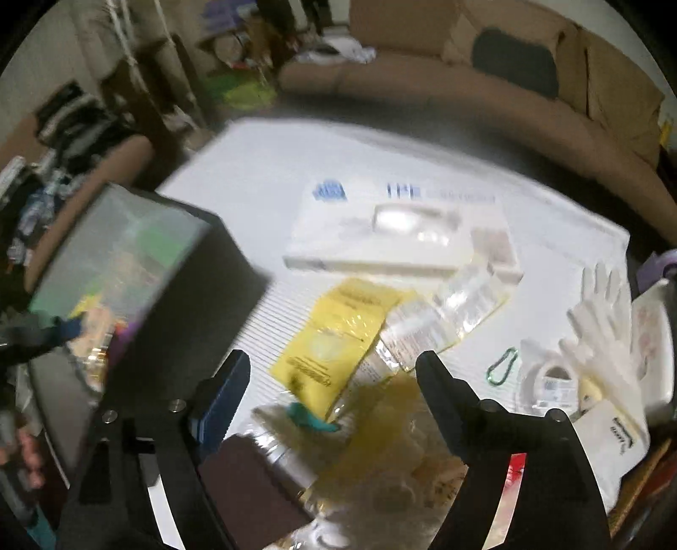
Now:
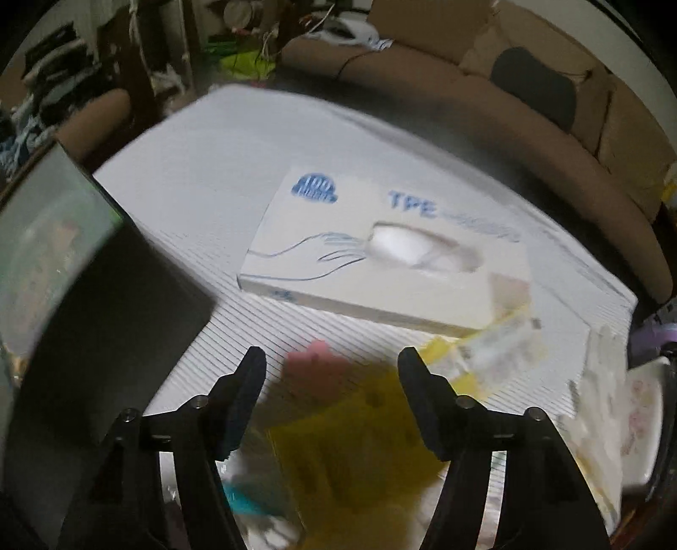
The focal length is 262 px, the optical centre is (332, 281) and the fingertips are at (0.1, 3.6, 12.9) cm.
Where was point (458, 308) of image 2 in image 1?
[446, 257]
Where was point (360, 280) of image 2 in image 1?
[371, 248]
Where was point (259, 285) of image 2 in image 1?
[299, 261]
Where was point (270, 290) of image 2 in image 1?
[307, 263]
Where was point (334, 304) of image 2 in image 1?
[354, 266]
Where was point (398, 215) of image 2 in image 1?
[393, 200]
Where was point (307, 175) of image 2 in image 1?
[321, 182]
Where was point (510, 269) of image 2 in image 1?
[487, 224]
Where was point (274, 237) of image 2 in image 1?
[304, 228]
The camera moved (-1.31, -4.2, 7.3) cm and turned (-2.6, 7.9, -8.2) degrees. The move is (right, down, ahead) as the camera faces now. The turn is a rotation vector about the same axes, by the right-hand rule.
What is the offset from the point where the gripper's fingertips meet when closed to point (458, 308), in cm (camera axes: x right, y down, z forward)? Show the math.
Same point in image 1: (446, 257)
Lens distortion: small
With the camera's turn undone = (446, 257) rotated by (2.6, -7.9, 8.2) degrees = (409, 260)
Shift in x = 409 - 458 = -49 px
Pixels from centre = 409 - 332 = 77 px
Depth = (focal length × move right - pixels from centre × move ahead) / shift = (262 × (-1.31) - 77 × 7.3) / (-49) = (-343.22 - 562.1) / (-49) = -905.32 / (-49) = 18.5 cm
Right of the camera ≈ 9.8 cm
Down from the camera ≈ 2.1 cm
Offset = (right, down, depth) - fingertips = (9.8, 2.1, 18.5) - (0.1, 3.6, 12.9) = (9.7, -1.5, 5.6) cm
Would closing now pinch that exact spot? no
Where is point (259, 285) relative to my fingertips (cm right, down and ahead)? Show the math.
Same point in image 1: (299, 261)
Lens distortion: small
With the camera's turn undone = (299, 261) rotated by (2.6, -7.9, 8.2) degrees = (265, 241)
Shift in y = 241 - 285 = -44 px
Pixels from centre = 241 - 281 = -40 px
Depth = (focal length × move down - pixels from centre × move ahead) / shift = (262 × (-4.2) - (-40) × 7.3) / (-44) = (-1100.4 - (-292)) / (-44) = -808.4 / (-44) = 18.4 cm
Right of the camera ≈ -5.3 cm
Down from the camera ≈ 0.3 cm
Offset = (right, down, depth) - fingertips = (-5.3, 0.3, 18.4) - (0.1, 3.6, 12.9) = (-5.4, -3.3, 5.5) cm
Would closing now pinch that exact spot? no
